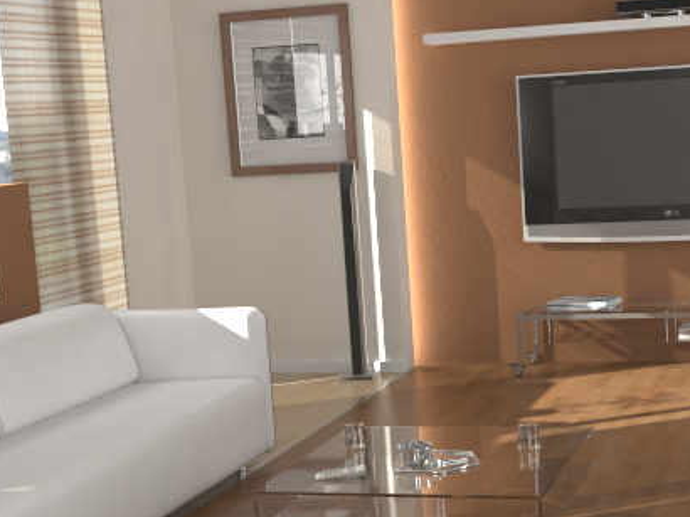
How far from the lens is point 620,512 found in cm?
510

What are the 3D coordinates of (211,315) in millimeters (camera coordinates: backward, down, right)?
(-6159, 237, -547)

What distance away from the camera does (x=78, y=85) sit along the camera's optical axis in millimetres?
7343

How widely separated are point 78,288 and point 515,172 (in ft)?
7.98

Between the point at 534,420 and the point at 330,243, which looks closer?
the point at 534,420

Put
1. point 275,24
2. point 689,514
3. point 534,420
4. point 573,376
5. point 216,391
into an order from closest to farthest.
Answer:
point 689,514 → point 216,391 → point 534,420 → point 573,376 → point 275,24

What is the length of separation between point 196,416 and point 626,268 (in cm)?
325

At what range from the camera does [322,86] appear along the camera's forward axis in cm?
812

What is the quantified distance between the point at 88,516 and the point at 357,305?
342 cm

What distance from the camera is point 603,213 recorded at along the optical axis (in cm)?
786

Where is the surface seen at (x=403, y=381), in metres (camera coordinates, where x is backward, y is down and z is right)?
(-7.86, 0.65, 0.31)

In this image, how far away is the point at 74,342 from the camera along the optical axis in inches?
232

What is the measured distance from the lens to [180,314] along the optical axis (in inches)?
244

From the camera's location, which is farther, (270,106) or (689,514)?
(270,106)

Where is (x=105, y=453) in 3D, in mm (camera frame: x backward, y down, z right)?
(-4889, 638, -781)

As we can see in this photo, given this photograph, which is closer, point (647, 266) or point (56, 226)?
point (56, 226)

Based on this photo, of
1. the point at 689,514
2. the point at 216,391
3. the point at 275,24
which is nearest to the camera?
the point at 689,514

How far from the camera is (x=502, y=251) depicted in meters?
8.16

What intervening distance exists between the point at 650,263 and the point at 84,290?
2946 mm

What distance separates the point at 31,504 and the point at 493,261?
421cm

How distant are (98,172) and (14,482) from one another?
3152mm

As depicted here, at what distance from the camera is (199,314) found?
243 inches

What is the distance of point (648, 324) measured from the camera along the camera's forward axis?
7935 millimetres
